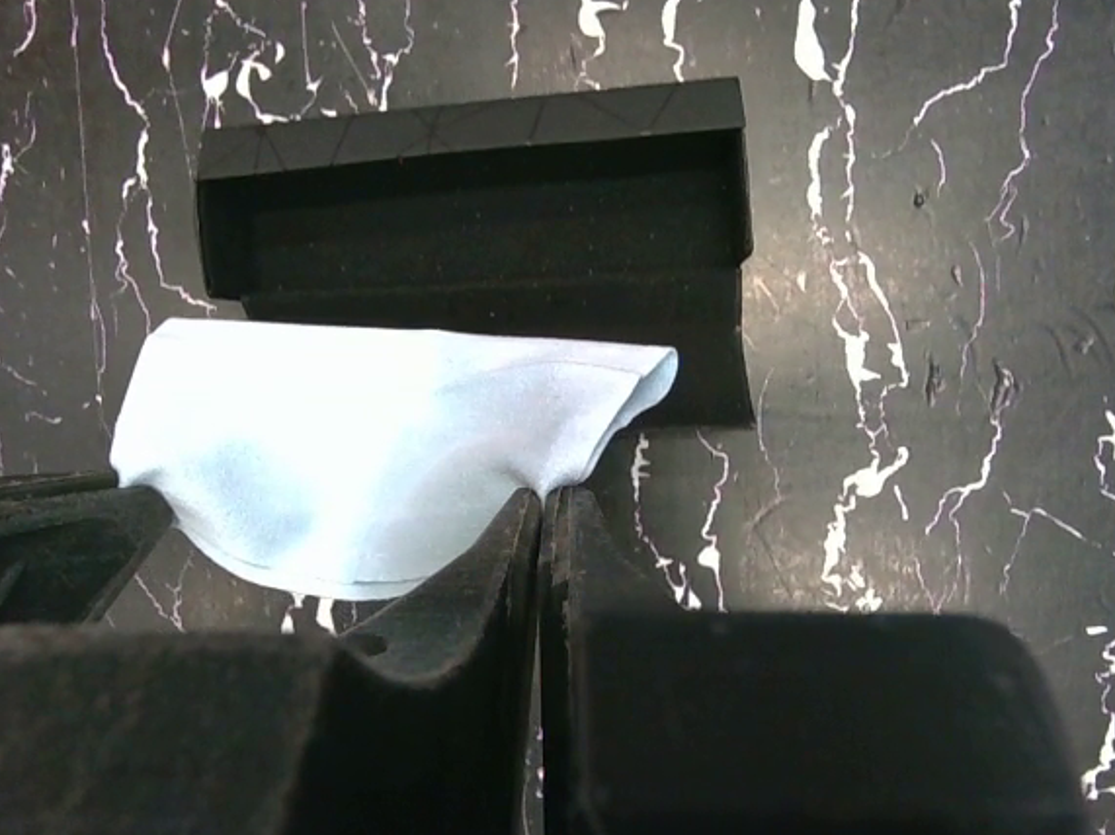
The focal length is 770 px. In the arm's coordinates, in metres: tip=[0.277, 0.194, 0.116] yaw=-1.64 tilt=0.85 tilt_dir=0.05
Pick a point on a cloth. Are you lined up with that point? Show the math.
Cloth: pixel (332, 461)
Where the gripper would land if it went straight down: (595, 454)
Gap right in the image ≈ -0.052 m
Gap up in the image ≈ 0.005 m
Image right, in the arm's axes = (cos(yaw), sin(yaw)) = (cos(-1.64), sin(-1.64)) = (-0.069, -0.998)
Image up, in the arm's axes = (-sin(yaw), cos(yaw)) = (0.998, -0.069)
Move = gap right · image right + gap up · image up = -0.052 · (-0.069, -0.998) + 0.005 · (0.998, -0.069) = (0.009, 0.052) m
Target = tip + move = (0.277, 0.194) + (0.009, 0.052) = (0.286, 0.246) m
Distance to move = √(0.009² + 0.052²) = 0.053 m
Lined up (within 0.02 m)? 0.053 ≥ 0.02, so no
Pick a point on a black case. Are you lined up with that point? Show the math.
Black case: pixel (578, 213)
Where the gripper would land if it went straight down: (595, 454)
Gap right in the image ≈ -0.005 m
Gap up in the image ≈ 0.078 m
Image right, in the arm's axes = (cos(yaw), sin(yaw)) = (cos(-1.64), sin(-1.64)) = (-0.069, -0.998)
Image up, in the arm's axes = (-sin(yaw), cos(yaw)) = (0.998, -0.069)
Move = gap right · image right + gap up · image up = -0.005 · (-0.069, -0.998) + 0.078 · (0.998, -0.069) = (0.078, 0.000) m
Target = tip + move = (0.277, 0.194) + (0.078, 0.000) = (0.355, 0.194) m
Distance to move = √(0.078² + 0.000²) = 0.078 m
Lined up (within 0.02 m)? 0.078 ≥ 0.02, so no
